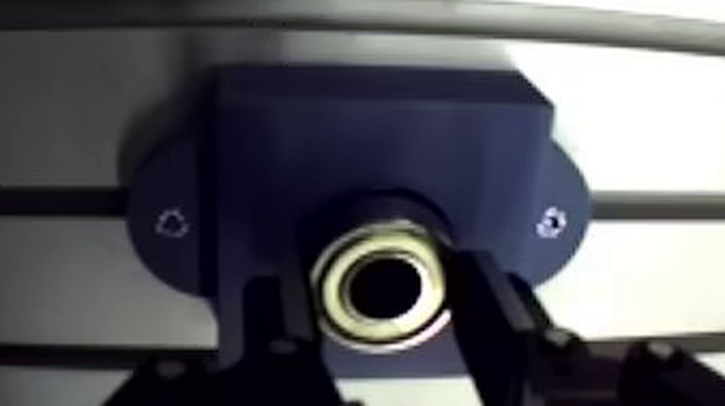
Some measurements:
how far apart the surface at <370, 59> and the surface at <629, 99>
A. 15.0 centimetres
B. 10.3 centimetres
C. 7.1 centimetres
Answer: C. 7.1 centimetres
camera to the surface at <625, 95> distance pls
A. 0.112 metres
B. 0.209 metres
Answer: B. 0.209 metres
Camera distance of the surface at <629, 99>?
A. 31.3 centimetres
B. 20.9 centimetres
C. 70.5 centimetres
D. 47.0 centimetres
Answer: B. 20.9 centimetres
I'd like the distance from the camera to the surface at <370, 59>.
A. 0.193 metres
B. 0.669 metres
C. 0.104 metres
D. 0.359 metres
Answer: A. 0.193 metres
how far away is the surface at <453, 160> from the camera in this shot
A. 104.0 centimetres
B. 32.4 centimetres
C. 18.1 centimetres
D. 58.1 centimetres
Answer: C. 18.1 centimetres
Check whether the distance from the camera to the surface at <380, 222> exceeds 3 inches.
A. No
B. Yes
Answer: B. Yes
